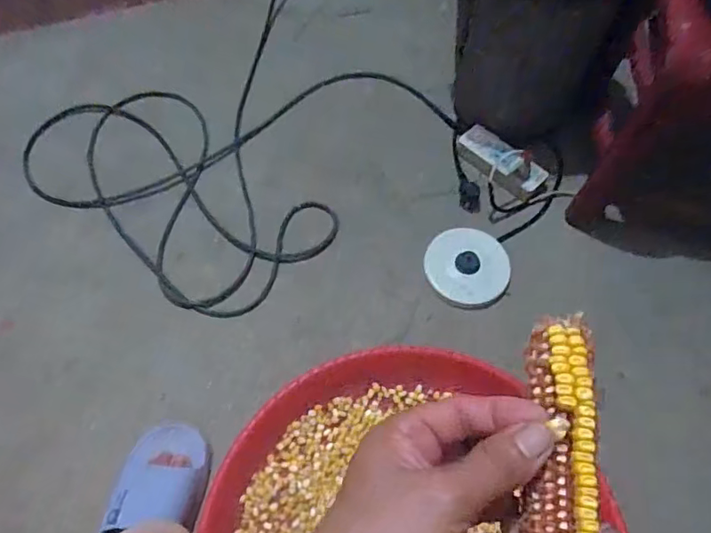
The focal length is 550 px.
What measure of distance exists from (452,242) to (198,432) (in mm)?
437

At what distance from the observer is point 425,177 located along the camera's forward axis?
894mm

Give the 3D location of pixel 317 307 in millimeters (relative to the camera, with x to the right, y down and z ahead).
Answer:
(-54, 59, 788)

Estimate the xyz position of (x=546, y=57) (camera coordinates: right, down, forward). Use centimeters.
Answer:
(29.6, -32.5, 86.1)

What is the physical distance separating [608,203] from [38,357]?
83.6 centimetres

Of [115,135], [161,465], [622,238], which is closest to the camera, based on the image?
[161,465]

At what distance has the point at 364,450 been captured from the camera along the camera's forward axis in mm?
249

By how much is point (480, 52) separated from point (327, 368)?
56.6cm

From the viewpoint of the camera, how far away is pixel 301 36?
1030mm

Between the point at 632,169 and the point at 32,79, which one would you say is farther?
the point at 32,79

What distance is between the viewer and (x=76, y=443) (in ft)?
2.297

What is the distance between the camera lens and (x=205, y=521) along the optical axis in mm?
610

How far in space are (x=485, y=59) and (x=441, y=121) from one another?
0.119m

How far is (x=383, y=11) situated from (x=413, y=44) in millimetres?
103

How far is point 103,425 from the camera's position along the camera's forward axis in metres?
0.711

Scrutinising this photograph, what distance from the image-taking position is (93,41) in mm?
1057

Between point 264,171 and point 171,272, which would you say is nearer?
point 171,272

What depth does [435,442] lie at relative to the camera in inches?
10.34

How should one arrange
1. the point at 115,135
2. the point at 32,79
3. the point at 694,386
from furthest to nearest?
the point at 32,79
the point at 115,135
the point at 694,386

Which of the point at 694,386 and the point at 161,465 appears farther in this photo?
the point at 694,386

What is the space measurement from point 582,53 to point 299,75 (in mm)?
472

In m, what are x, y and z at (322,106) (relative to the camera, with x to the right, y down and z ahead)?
(-0.057, -0.275, 0.952)

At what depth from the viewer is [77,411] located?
0.714 meters
